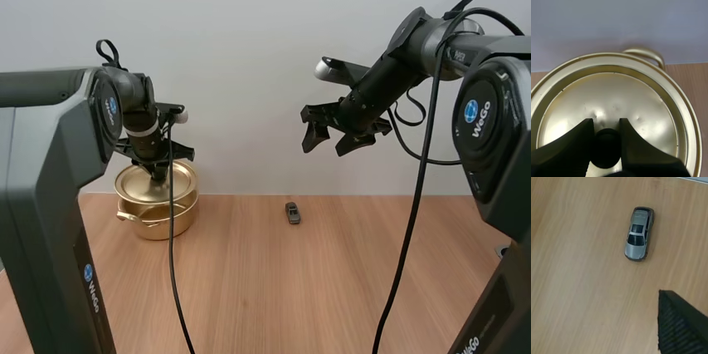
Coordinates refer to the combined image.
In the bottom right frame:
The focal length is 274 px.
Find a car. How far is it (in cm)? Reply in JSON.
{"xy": [638, 234], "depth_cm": 32.0}
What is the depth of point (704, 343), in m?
0.07
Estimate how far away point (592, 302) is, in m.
0.33
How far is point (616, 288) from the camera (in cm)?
33.1
